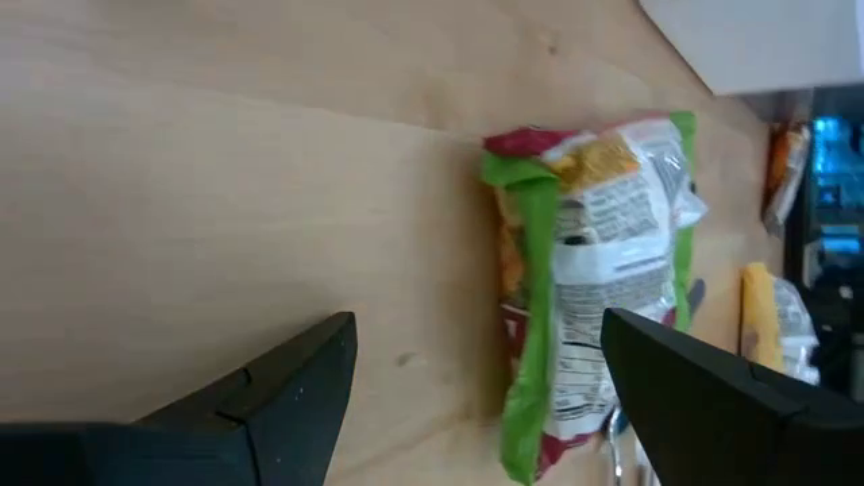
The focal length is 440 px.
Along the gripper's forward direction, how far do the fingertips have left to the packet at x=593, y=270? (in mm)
17 mm
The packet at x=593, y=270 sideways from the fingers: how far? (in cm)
3.4 cm to the right
